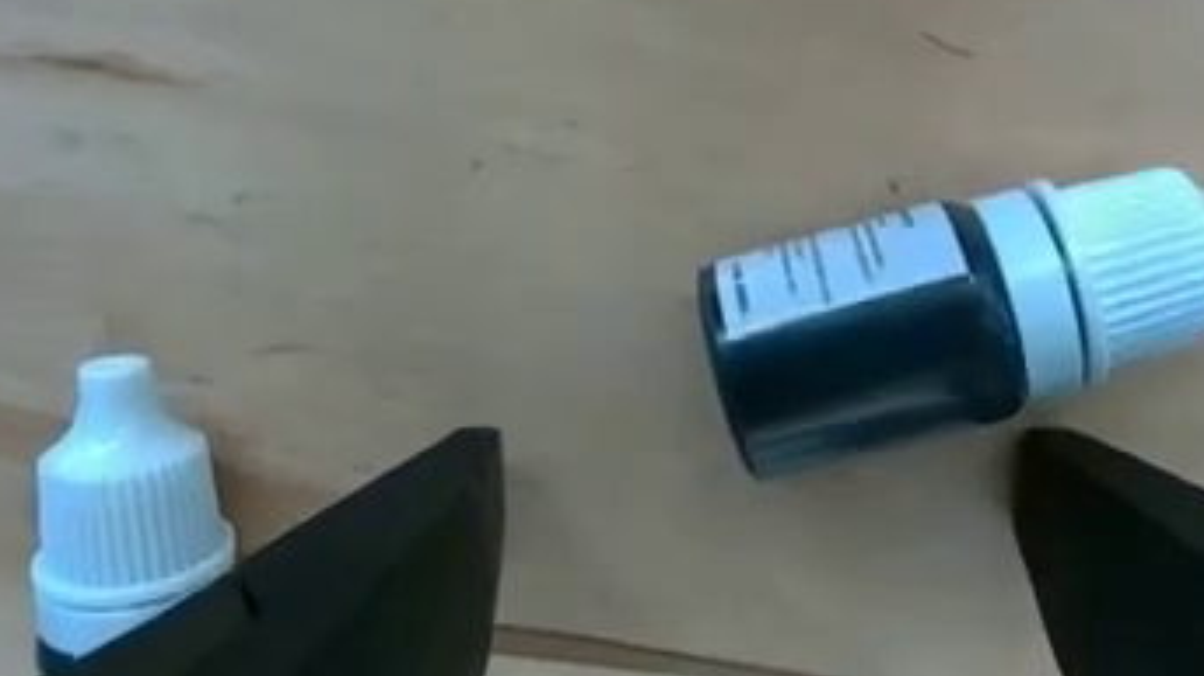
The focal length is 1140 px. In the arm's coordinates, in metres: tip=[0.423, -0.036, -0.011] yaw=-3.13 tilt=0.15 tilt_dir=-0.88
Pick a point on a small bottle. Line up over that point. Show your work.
Small bottle: at (943, 313)
Spot straight below the gripper: (793, 484)
Error right in the picture ~ 0.011 m
Error up in the picture ~ 0.022 m
Picture right, in the arm's axes = (cos(yaw), sin(yaw)) = (cos(-3.13), sin(-3.13)) = (-1.000, -0.012)
Picture up, in the arm's axes = (-sin(yaw), cos(yaw)) = (0.012, -1.000)
Move = error right * picture right + error up * picture up = 0.011 * (-1.000, -0.012) + 0.022 * (0.012, -1.000) = (-0.011, -0.022) m
Target = tip + move = (0.423, -0.036) + (-0.011, -0.022) = (0.412, -0.058) m
Distance to move = sqrt((-0.011)**2 + (-0.022)**2) = 0.025 m
Already lined up (within 0.02 m)? 0.025 >= 0.02, so no
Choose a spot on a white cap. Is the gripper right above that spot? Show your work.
White cap: at (134, 530)
Spot straight below the gripper: (793, 484)
Error right in the picture ~ -0.057 m
Error up in the picture ~ 0.000 m
Picture right, in the arm's axes = (cos(yaw), sin(yaw)) = (cos(-3.13), sin(-3.13)) = (-1.000, -0.012)
Picture up, in the arm's axes = (-sin(yaw), cos(yaw)) = (0.012, -1.000)
Move = error right * picture right + error up * picture up = -0.057 * (-1.000, -0.012) + 0.000 * (0.012, -1.000) = (0.057, 0.001) m
Target = tip + move = (0.423, -0.036) + (0.057, 0.001) = (0.480, -0.035) m
Distance to move = sqrt(0.057**2 + 0.001**2) = 0.057 m
Lined up (within 0.02 m)? 0.057 >= 0.02, so no
